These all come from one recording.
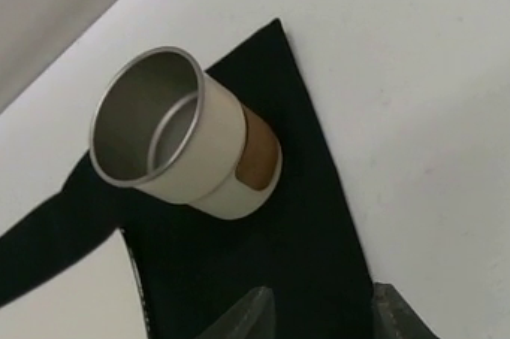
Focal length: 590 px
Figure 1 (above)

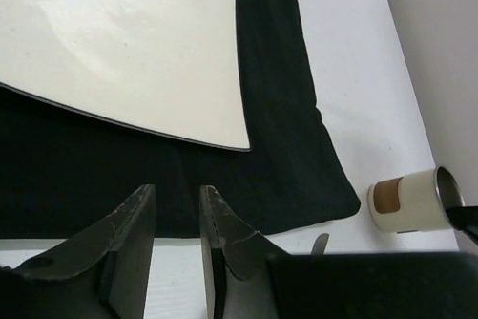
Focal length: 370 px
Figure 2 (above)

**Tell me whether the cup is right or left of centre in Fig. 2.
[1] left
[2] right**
2

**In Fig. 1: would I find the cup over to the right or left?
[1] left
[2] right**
1

